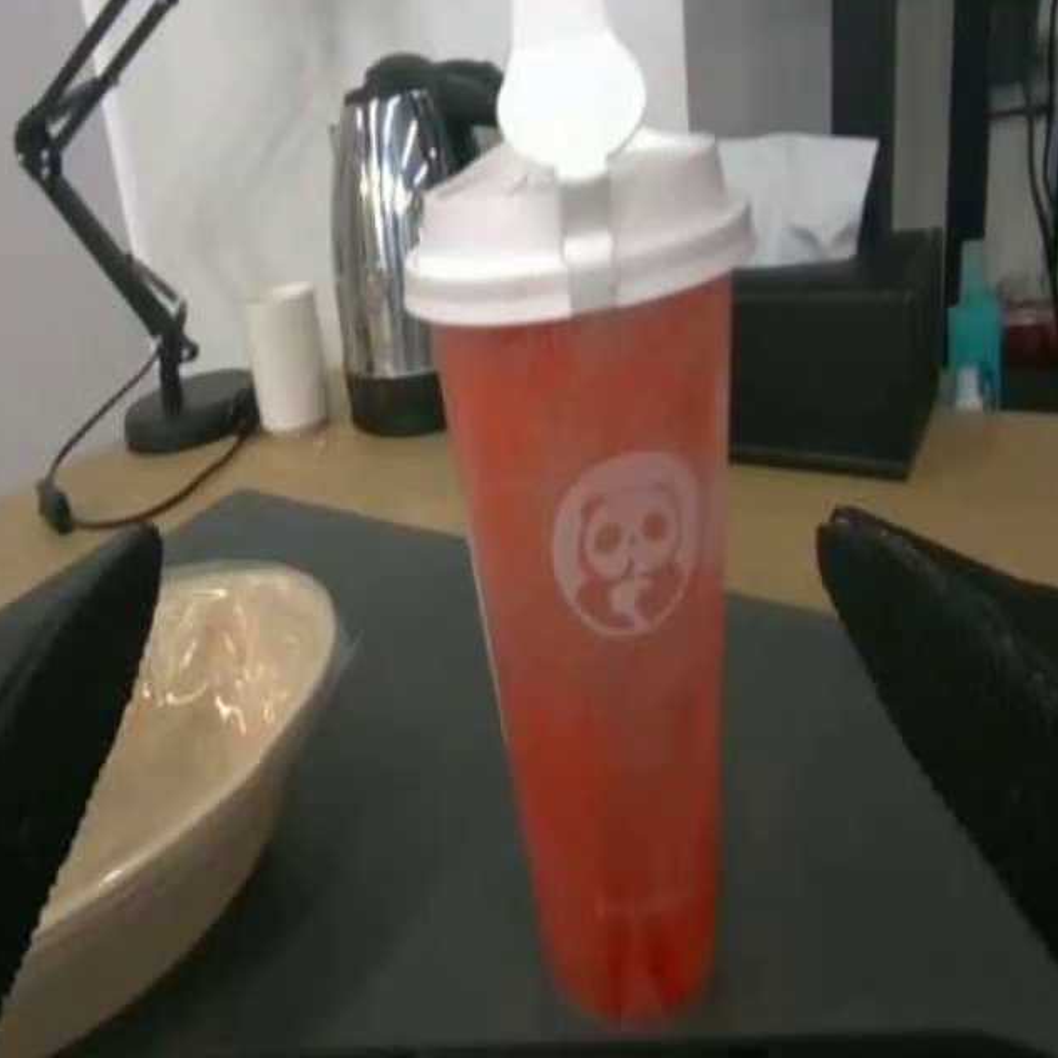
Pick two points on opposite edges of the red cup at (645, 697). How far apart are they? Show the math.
Real size ≈ 17.2 cm
Edges: (583, 315), (695, 997)
Size in pixels = √((695 - 583)² + (997 - 315)²) = 691 px
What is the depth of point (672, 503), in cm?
19.1
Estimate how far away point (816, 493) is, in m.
0.504
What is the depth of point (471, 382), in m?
0.192
